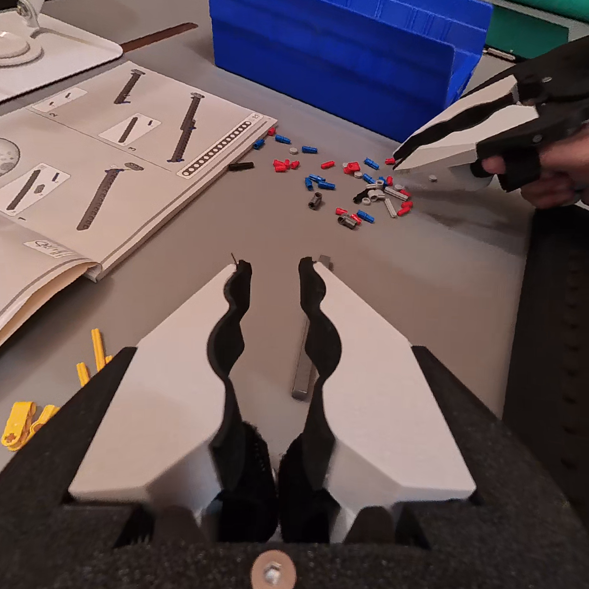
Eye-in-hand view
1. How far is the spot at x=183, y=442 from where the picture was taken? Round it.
About 7 centimeters.
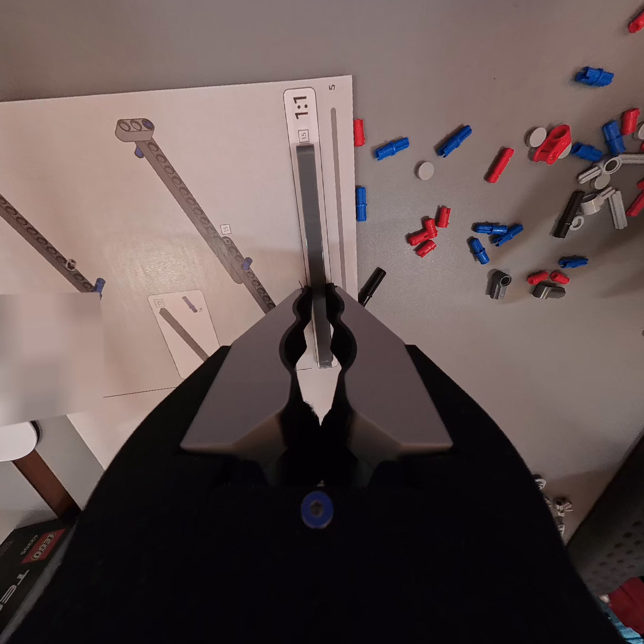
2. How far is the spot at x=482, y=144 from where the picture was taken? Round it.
About 13 centimeters.
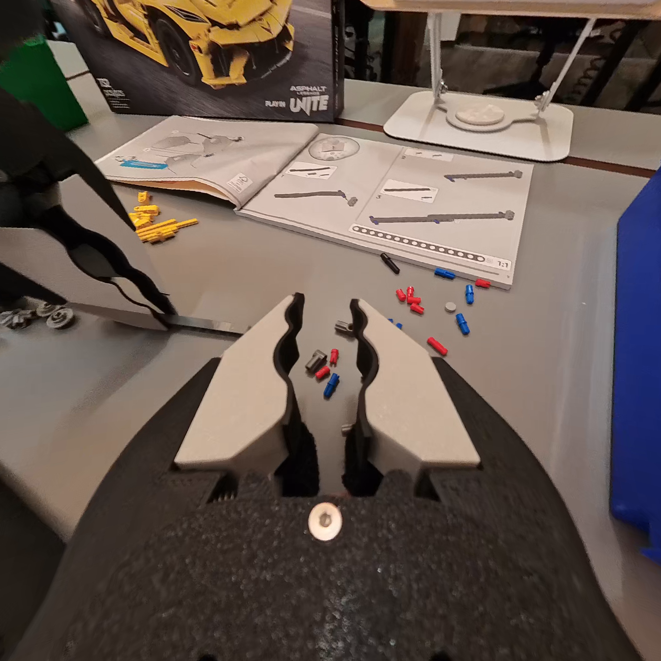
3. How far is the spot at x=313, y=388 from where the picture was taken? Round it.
About 18 centimeters.
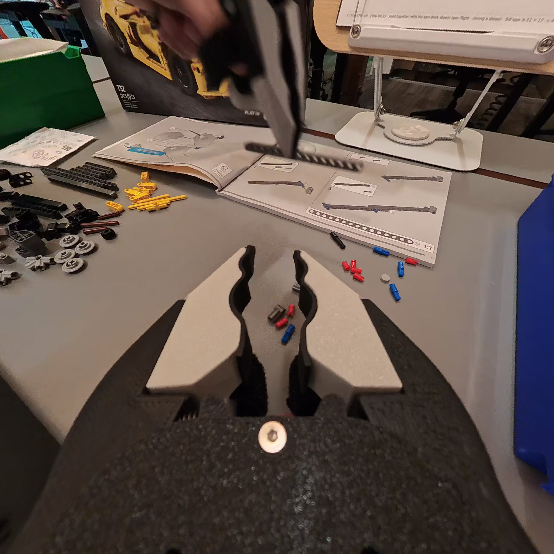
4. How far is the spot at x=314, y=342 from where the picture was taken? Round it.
About 8 centimeters.
